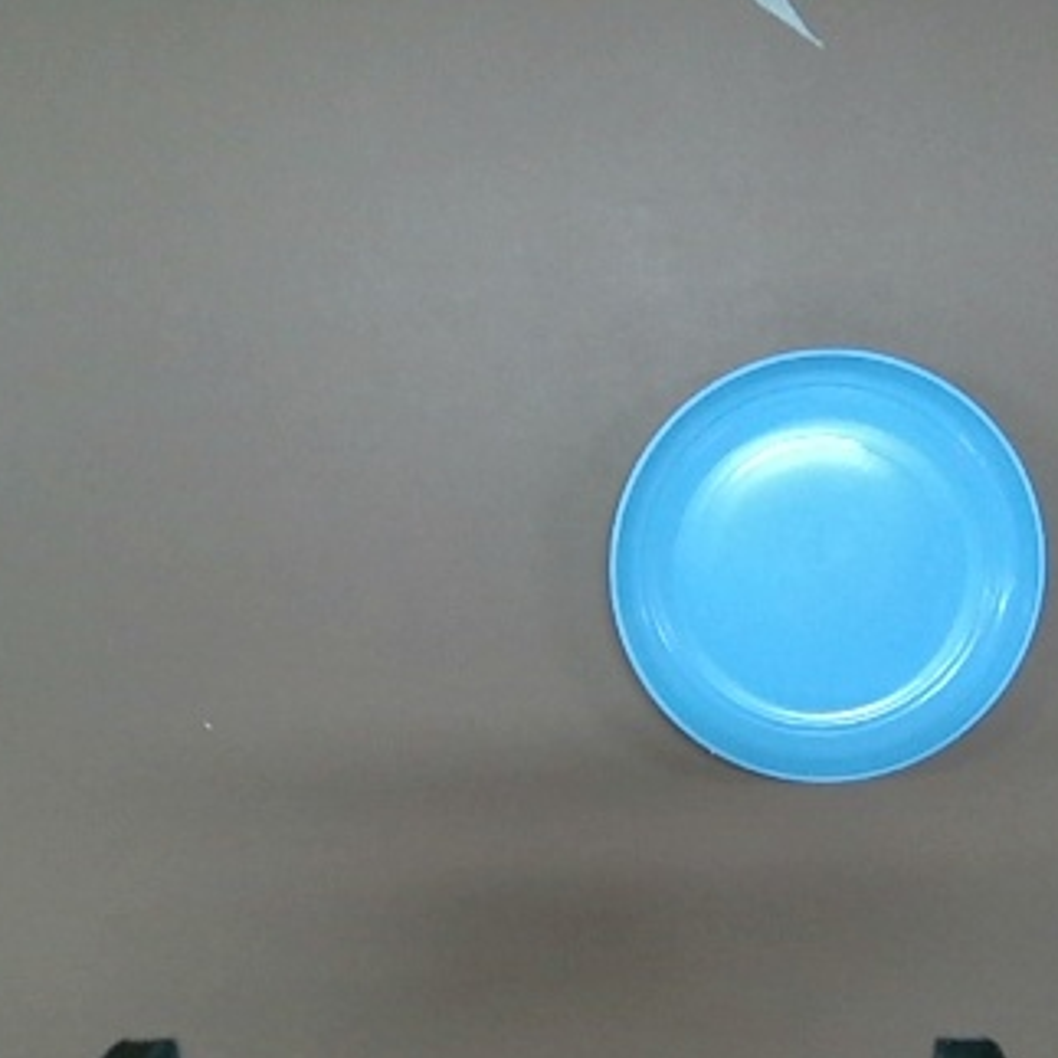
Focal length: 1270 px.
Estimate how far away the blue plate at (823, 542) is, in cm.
57.5
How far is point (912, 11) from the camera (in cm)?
57.5
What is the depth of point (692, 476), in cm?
58.1
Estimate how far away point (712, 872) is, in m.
0.613
